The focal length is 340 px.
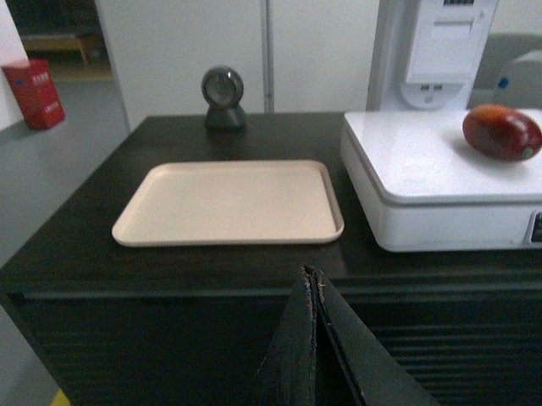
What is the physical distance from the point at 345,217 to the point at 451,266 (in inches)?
5.77

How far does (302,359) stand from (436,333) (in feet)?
1.346

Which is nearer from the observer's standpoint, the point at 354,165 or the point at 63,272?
the point at 63,272

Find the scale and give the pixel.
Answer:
(423, 169)

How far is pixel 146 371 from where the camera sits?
0.453m

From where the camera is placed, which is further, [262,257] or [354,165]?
[354,165]

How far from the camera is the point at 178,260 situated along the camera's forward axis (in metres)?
0.411

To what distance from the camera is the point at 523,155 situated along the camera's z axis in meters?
0.378

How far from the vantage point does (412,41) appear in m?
0.561

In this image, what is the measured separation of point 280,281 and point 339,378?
0.310 meters

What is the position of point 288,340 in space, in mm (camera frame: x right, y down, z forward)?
(2, 28, 71)

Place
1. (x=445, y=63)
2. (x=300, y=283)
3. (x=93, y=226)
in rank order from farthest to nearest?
(x=445, y=63) → (x=93, y=226) → (x=300, y=283)

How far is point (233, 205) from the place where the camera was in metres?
0.510

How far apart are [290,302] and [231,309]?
0.328 m

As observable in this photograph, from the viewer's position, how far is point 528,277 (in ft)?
1.242

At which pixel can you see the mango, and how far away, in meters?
[501,132], 0.390 meters

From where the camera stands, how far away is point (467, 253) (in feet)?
1.320

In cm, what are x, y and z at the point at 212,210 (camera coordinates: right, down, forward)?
(-9.9, 0.0, 50.2)

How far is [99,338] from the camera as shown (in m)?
0.422
